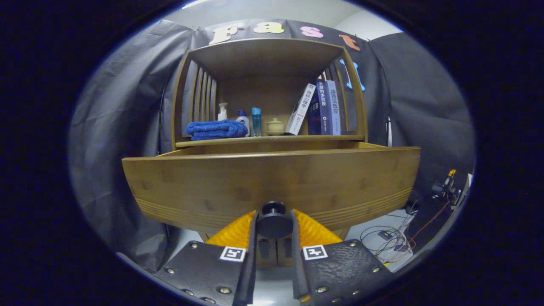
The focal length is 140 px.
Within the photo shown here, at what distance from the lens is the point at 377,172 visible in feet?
0.469

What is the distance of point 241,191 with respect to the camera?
14.0cm

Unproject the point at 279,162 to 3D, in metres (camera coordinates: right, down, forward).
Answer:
(0.005, 0.005, 0.135)

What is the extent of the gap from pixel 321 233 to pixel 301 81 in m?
0.770

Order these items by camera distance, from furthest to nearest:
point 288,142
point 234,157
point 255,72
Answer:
point 255,72, point 288,142, point 234,157

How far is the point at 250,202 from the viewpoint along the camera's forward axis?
0.144 metres

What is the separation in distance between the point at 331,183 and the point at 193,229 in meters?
0.201

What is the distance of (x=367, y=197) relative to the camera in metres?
0.150

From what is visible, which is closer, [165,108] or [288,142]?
[288,142]

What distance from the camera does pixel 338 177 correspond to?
141 millimetres

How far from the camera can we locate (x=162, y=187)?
0.138 metres

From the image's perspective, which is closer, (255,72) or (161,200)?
(161,200)

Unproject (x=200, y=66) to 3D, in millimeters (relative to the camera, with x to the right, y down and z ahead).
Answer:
(-303, -432, 377)

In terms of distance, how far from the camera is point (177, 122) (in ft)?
1.004

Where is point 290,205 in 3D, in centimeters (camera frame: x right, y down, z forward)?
(1.7, 6.0, 14.6)

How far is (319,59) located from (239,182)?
605 mm

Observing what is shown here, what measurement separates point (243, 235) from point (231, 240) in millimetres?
12

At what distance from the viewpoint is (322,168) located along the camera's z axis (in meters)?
0.138

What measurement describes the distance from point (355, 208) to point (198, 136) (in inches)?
16.59

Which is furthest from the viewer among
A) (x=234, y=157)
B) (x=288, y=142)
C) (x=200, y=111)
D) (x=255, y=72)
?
(x=255, y=72)

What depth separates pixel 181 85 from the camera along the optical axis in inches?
11.27

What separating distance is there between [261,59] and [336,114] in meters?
0.396

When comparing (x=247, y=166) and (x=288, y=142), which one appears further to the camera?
(x=288, y=142)
